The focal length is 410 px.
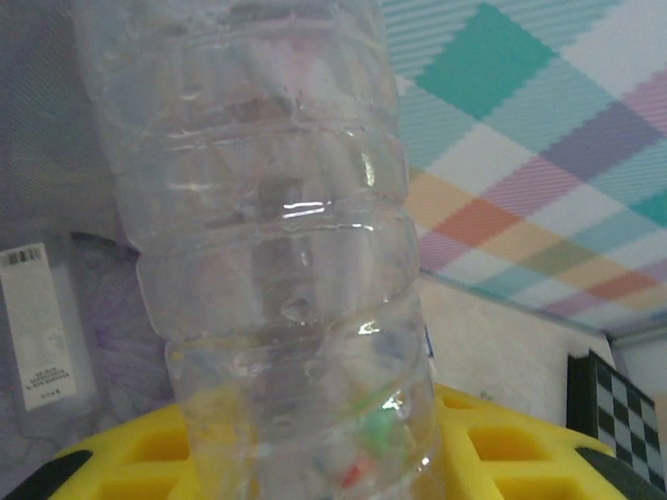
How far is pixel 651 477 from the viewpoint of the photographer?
0.649 metres

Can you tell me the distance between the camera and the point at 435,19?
32.6 centimetres

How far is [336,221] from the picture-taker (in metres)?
0.070

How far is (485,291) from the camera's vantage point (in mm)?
728

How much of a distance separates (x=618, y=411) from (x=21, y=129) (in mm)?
882

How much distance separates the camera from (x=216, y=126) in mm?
72

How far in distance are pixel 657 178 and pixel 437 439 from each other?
55.9 centimetres

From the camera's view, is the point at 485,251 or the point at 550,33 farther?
the point at 485,251

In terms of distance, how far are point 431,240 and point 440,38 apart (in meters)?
0.312

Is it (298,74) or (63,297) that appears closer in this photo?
(298,74)

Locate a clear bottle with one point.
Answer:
(272, 240)

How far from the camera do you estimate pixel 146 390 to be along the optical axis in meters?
0.383

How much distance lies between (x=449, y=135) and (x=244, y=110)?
399mm

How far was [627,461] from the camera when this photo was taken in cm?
63.7

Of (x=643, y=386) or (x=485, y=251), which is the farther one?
(x=643, y=386)

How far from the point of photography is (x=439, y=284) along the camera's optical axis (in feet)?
2.165

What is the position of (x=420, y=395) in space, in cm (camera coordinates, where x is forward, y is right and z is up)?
(7.1, 1.6, -2.5)

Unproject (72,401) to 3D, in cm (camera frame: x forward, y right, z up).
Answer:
(30.3, -19.1, -11.2)
